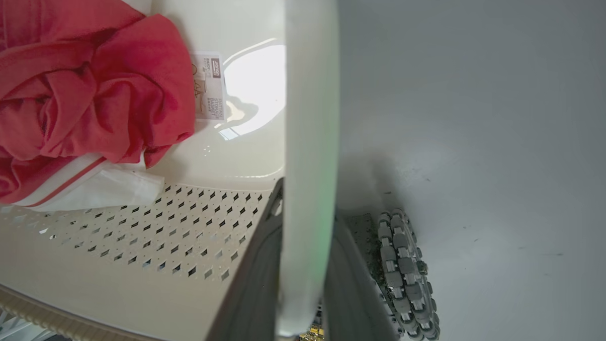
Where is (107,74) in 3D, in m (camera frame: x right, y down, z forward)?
(-0.153, -0.075, 0.185)

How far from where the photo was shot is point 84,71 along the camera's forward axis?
0.171m

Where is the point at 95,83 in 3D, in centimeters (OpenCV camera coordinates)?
(-15.2, -6.4, 17.3)

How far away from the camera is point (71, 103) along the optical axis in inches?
6.22

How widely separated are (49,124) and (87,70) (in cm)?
4.8

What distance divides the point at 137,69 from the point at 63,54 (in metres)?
0.047

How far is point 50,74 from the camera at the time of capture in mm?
153

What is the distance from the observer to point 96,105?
0.579ft

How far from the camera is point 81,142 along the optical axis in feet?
0.559

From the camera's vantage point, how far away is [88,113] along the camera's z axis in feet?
0.559

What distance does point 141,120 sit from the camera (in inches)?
8.05

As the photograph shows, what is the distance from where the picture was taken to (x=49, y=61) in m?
0.152

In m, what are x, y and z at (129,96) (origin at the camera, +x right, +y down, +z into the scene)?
(-0.136, -0.058, 0.188)

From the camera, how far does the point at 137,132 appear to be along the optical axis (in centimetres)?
20.5
